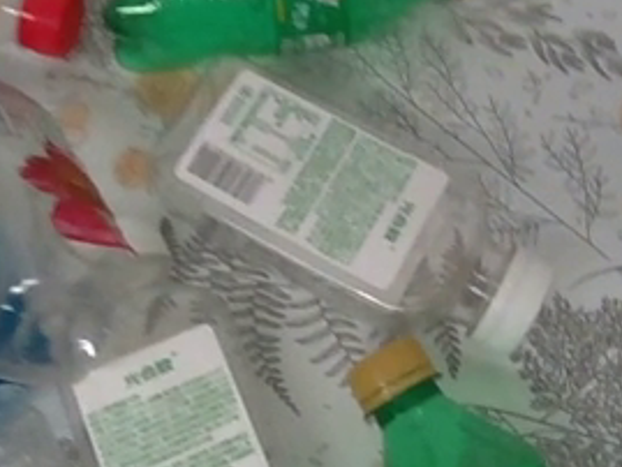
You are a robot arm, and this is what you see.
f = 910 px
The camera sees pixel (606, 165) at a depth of 389 mm.
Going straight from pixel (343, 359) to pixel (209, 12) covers 148 mm.
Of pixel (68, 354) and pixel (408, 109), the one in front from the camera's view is pixel (68, 354).
